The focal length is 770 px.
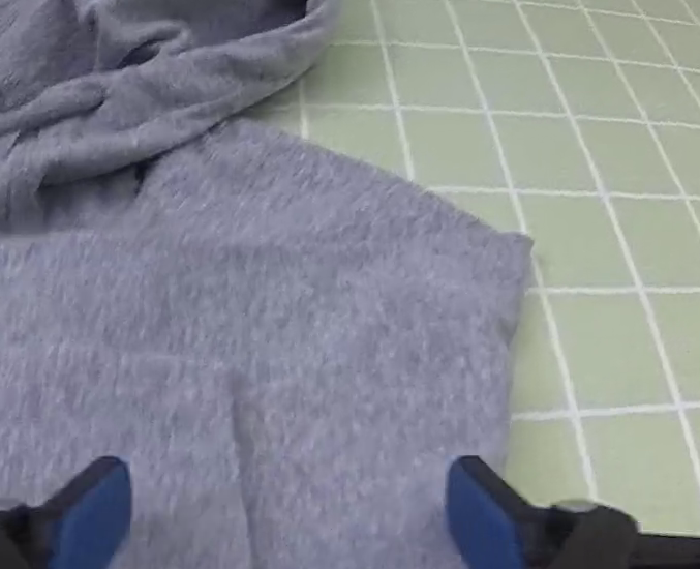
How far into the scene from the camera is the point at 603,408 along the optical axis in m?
0.229

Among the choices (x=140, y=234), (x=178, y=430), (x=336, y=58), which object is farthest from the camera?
(x=336, y=58)

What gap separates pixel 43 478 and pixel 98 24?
0.512 ft

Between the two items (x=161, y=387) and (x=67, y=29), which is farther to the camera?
(x=67, y=29)

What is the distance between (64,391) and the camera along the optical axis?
0.199 meters

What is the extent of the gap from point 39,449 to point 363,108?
0.610ft

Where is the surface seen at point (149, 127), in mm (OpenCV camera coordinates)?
(-69, -54, 257)

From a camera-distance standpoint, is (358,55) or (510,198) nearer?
(510,198)

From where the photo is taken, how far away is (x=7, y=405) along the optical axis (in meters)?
0.195

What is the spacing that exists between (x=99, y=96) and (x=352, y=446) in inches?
5.80

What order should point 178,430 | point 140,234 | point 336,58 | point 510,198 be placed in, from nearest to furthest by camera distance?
point 178,430 → point 140,234 → point 510,198 → point 336,58

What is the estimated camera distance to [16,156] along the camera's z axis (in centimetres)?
23.6

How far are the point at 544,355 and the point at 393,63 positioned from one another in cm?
15.4

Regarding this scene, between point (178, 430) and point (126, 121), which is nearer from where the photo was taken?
point (178, 430)

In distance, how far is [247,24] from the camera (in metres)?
0.306

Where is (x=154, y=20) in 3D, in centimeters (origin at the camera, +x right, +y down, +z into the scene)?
(-7.1, -9.8, 26.7)

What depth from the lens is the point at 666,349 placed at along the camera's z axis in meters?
0.246

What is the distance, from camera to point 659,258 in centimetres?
27.1

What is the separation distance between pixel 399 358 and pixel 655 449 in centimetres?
8.6

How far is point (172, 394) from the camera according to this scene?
0.200 metres

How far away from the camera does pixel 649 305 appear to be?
25.6cm

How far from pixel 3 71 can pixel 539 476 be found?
23.3 cm

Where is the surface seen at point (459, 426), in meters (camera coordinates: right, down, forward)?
(0.030, 0.038, 0.203)
